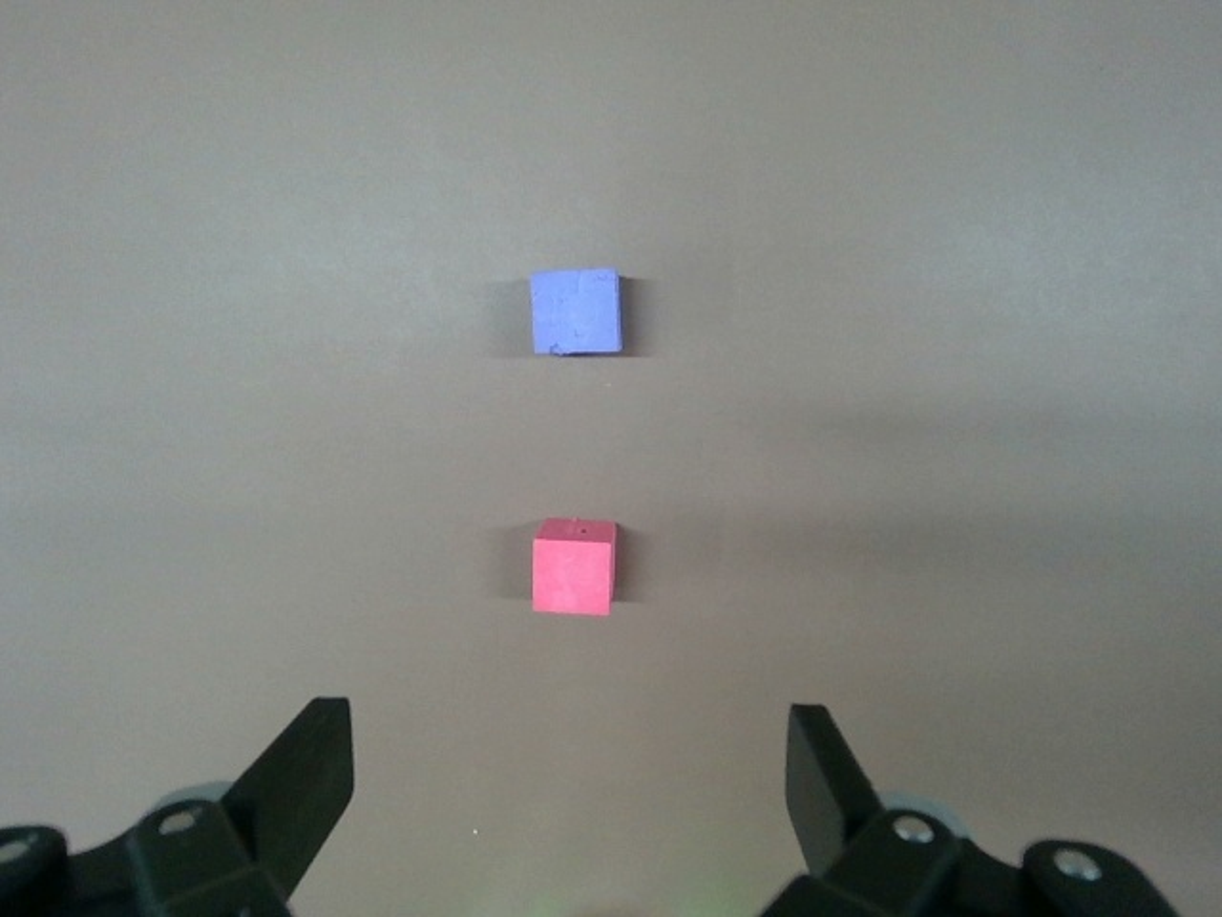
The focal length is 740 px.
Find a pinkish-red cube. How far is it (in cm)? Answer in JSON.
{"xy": [571, 566], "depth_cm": 56.8}
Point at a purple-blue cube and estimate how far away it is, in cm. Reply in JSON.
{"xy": [575, 312], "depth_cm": 53.2}
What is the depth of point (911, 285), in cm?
57.0
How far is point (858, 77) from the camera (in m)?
0.545
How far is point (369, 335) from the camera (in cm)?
60.1
